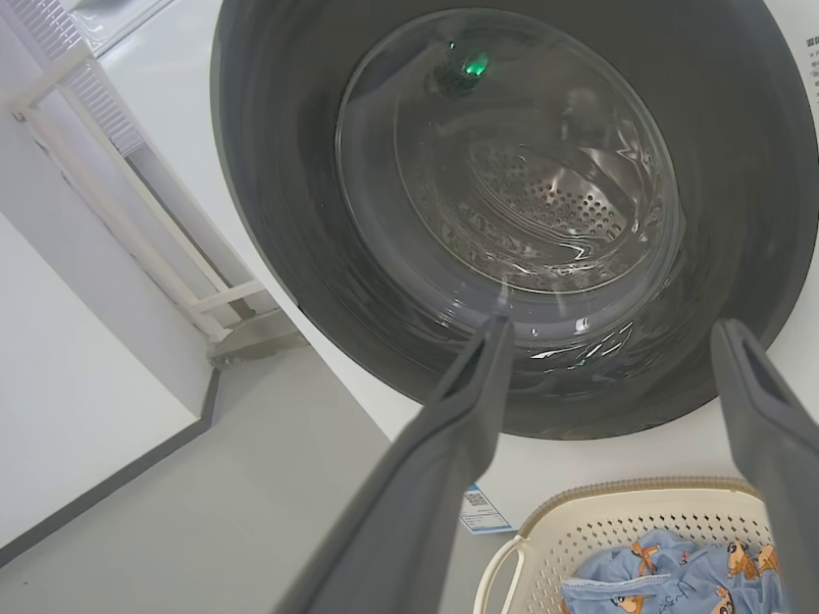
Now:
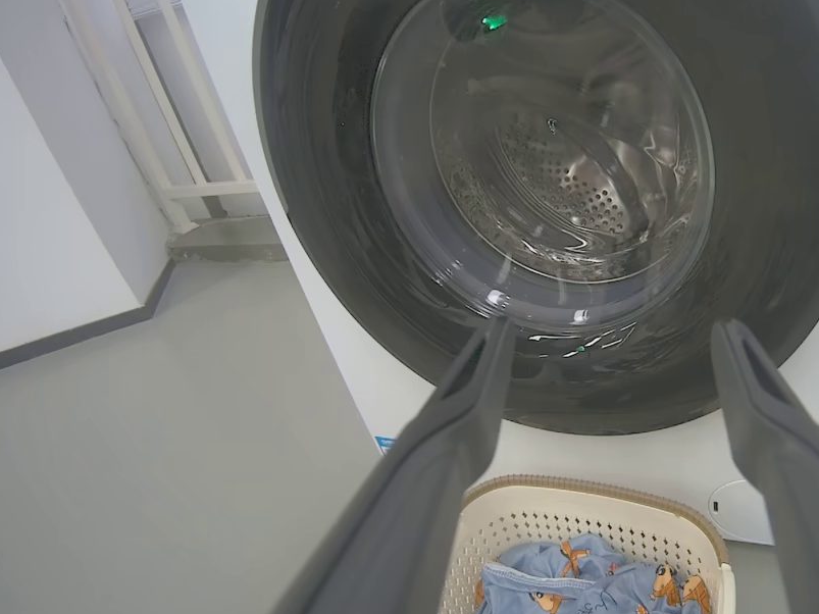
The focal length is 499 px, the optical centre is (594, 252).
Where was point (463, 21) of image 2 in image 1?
[407, 77]
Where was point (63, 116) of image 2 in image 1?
[82, 261]
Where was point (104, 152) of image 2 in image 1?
[128, 284]
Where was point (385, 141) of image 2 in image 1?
[362, 207]
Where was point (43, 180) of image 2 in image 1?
[78, 325]
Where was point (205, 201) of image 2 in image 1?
[232, 306]
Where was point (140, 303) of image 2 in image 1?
[196, 416]
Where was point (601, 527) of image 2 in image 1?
[665, 520]
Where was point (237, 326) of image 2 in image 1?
[290, 415]
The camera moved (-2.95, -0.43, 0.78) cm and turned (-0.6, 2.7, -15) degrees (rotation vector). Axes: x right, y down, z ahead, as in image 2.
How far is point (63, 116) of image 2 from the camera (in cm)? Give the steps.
Same point in image 1: (82, 261)
Lens distortion: too large to triangulate
Estimated depth ≈ 109.1 cm
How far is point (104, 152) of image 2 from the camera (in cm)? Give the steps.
Same point in image 1: (128, 284)
Lens distortion: too large to triangulate
Estimated depth ≈ 120.2 cm
